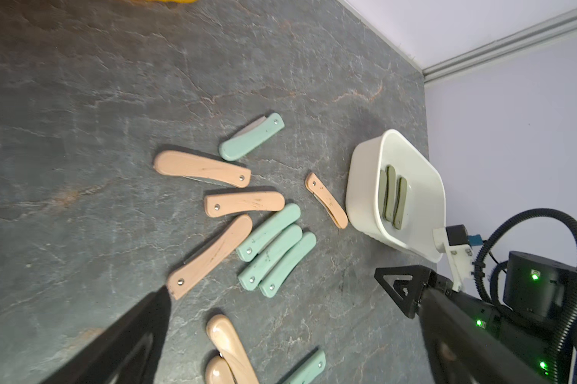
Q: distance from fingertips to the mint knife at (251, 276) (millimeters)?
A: 200
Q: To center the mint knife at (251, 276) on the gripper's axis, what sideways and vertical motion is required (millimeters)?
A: left 38, down 143
